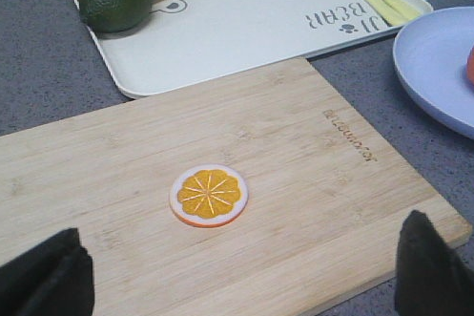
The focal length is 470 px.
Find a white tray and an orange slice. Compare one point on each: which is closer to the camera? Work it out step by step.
White tray: pixel (233, 13), depth ~ 55.7 cm
Orange slice: pixel (208, 197), depth ~ 34.1 cm
Compare the depths: 34.1 < 55.7
Closer to the camera: orange slice
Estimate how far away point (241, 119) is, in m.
0.406
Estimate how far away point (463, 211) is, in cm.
35.4
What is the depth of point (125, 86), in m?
0.454
